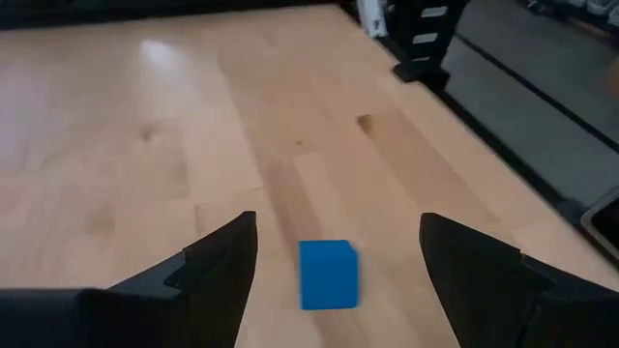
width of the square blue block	3.1 cm
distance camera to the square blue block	16.7 cm
